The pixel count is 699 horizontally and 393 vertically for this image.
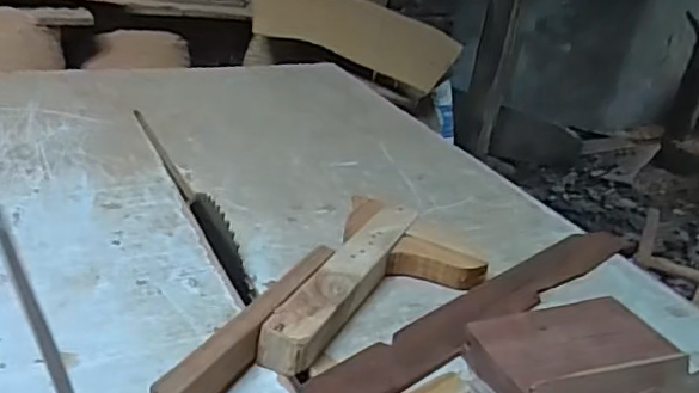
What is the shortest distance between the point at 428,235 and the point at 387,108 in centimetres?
47.9

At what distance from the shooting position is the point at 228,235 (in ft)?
2.218

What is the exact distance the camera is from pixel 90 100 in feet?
3.333

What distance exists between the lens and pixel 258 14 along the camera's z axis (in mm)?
1981

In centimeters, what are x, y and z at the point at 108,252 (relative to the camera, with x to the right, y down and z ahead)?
(-24.2, 5.6, 66.9)

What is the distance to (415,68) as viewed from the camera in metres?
1.914

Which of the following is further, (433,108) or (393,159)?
(433,108)

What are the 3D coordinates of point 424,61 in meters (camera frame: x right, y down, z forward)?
(0.218, -0.392, 1.936)

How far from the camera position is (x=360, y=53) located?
1.923 metres

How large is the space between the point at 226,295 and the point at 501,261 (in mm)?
313

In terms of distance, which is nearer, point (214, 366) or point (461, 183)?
point (214, 366)

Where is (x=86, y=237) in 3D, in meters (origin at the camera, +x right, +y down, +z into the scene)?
(-0.272, 0.042, 0.687)

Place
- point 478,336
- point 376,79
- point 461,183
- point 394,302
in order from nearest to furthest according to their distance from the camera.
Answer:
point 478,336 < point 394,302 < point 461,183 < point 376,79

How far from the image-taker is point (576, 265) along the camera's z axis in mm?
749

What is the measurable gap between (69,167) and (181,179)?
13.8 centimetres

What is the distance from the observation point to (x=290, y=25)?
1.982m

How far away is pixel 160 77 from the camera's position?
1.172 meters

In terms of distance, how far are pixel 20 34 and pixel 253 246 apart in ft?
3.860

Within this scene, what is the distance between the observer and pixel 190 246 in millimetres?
695

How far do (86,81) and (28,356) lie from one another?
670mm

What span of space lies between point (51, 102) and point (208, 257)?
0.478 metres

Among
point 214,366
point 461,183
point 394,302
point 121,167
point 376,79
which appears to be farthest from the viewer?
point 376,79

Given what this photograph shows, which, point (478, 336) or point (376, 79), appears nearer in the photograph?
point (478, 336)
